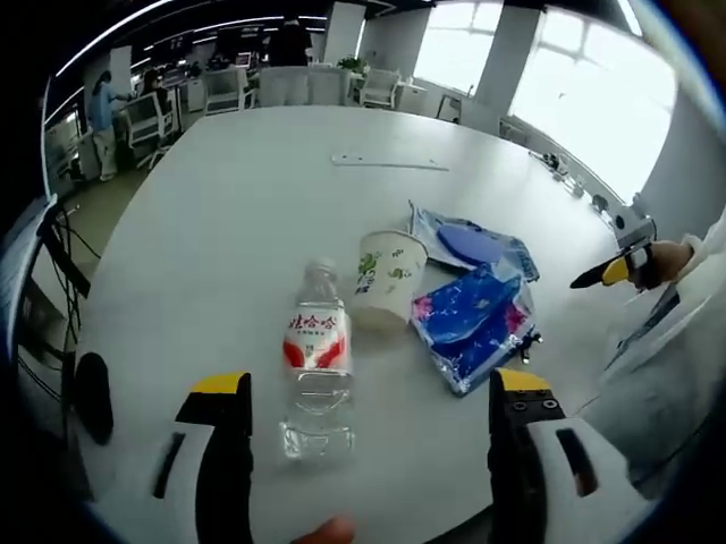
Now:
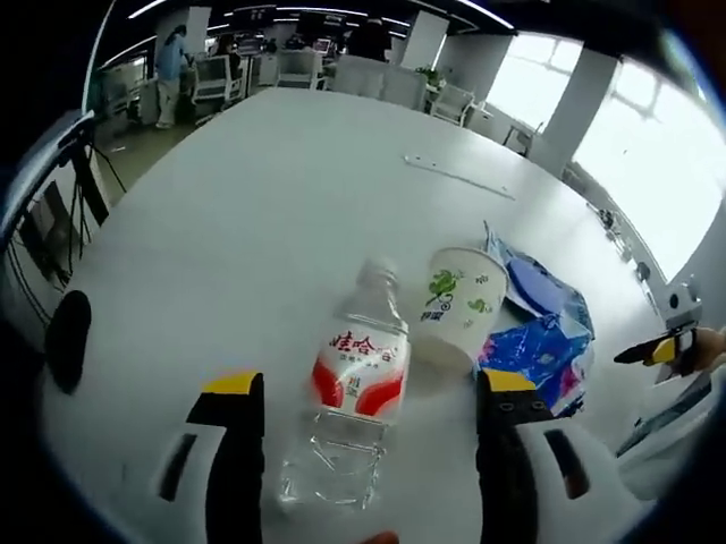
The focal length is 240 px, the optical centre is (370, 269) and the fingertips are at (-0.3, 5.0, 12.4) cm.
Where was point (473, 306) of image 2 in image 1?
[392, 275]
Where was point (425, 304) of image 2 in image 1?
[357, 282]
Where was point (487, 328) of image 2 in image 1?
[410, 289]
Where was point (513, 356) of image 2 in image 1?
[450, 307]
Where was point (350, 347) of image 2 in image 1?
[302, 324]
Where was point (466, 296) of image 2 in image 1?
[386, 269]
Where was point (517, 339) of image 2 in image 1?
[453, 292]
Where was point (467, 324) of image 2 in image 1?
[390, 290]
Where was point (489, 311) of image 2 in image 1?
[408, 275]
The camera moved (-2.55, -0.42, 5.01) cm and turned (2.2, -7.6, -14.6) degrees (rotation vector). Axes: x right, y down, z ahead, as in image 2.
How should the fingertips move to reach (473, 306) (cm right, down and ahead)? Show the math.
Same point in image 1: (392, 275)
Lens distortion: too large to triangulate
Depth by eye ≈ 14.7 cm
Right of the camera ≈ 6.8 cm
Down from the camera ≈ 2.4 cm
Offset = (right, down, depth) - fingertips = (6.8, 2.4, 14.7) - (-0.3, 5.0, 12.4) = (7.1, -2.6, 2.3) cm
Between the fingers? no
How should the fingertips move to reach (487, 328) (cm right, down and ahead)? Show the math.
Same point in image 1: (410, 289)
Lens distortion: too large to triangulate
Depth by eye ≈ 14.7 cm
Right of the camera ≈ 8.0 cm
Down from the camera ≈ 4.0 cm
Offset = (right, down, depth) - fingertips = (8.0, 4.0, 14.7) - (-0.3, 5.0, 12.4) = (8.3, -1.0, 2.3) cm
Between the fingers? no
